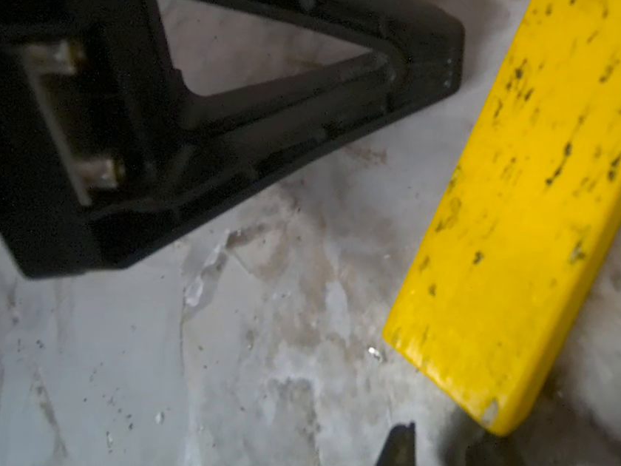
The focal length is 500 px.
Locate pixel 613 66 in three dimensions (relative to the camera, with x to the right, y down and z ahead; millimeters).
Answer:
(48, -25, 69)

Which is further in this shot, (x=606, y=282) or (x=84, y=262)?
(x=84, y=262)

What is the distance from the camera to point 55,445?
20.8 centimetres

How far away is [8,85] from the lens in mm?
84

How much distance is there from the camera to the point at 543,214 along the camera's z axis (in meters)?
0.08

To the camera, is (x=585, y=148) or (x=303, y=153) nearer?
(x=585, y=148)

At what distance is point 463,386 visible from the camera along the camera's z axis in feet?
0.29

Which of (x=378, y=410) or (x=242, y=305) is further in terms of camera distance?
(x=242, y=305)

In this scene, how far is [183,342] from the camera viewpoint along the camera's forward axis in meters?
0.17

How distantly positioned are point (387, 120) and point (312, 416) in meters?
0.07

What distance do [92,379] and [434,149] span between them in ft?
0.47

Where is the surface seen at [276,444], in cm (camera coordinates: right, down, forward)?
(-0.6, 4.8, 13.7)

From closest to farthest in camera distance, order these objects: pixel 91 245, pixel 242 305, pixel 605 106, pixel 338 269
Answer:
pixel 605 106 → pixel 91 245 → pixel 338 269 → pixel 242 305

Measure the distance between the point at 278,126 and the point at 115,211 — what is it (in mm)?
31

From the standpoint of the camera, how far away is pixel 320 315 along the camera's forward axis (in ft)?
0.43

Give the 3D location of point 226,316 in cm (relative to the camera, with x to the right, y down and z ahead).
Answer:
(-2.1, 2.1, 15.4)

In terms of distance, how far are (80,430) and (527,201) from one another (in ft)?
0.56

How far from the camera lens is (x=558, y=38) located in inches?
2.95

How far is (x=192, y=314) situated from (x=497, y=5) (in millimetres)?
118

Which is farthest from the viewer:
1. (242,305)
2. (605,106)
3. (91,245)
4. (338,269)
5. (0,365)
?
(0,365)

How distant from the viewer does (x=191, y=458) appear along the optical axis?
6.28 inches

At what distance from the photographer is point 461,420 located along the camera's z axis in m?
0.10

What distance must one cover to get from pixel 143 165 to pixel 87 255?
0.057 ft
